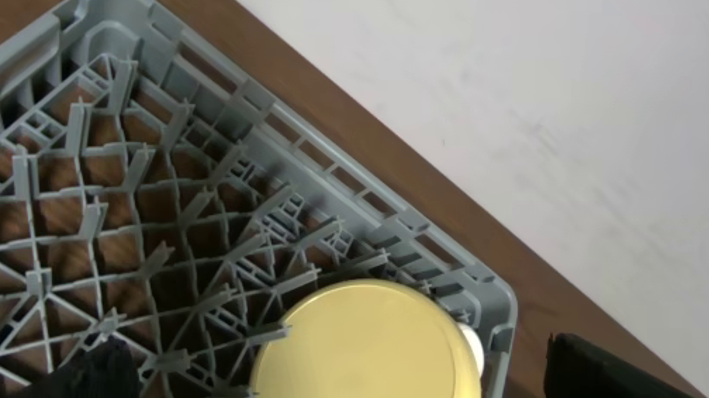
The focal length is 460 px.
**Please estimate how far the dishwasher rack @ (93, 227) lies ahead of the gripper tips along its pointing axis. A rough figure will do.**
roughly 24 cm

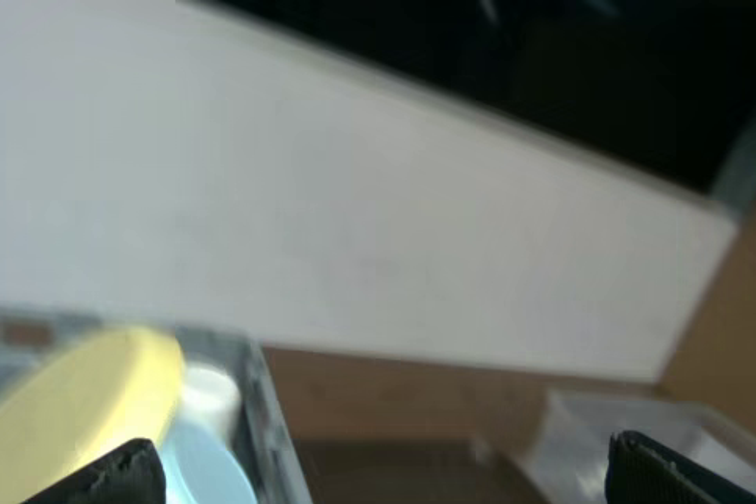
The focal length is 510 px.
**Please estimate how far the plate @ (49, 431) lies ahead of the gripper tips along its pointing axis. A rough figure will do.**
roughly 13 cm

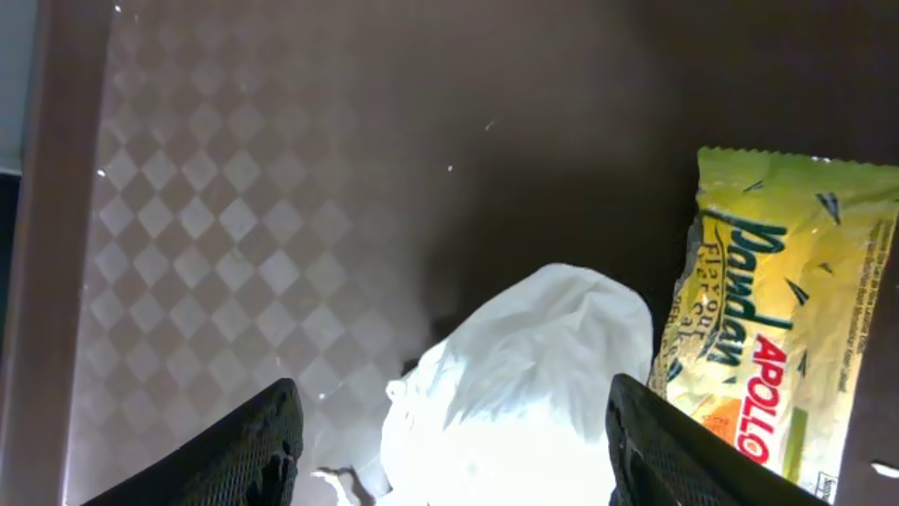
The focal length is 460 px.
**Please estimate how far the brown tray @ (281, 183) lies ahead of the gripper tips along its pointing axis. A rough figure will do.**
roughly 8 cm

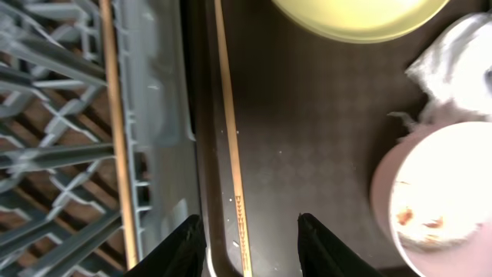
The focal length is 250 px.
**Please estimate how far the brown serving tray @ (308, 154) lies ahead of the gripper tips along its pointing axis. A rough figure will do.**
roughly 11 cm

